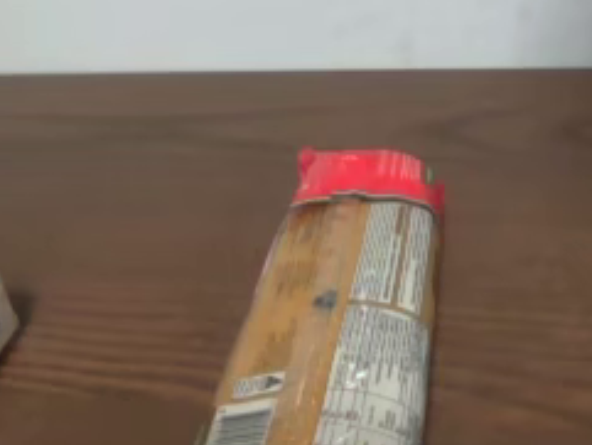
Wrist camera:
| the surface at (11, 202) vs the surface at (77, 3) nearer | The surface at (11, 202). |
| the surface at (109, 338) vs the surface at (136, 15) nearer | The surface at (109, 338). |
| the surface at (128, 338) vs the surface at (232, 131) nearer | The surface at (128, 338). |
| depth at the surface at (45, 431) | 35 cm. |
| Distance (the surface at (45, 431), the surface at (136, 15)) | 38 cm. |
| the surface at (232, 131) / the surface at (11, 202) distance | 15 cm. |
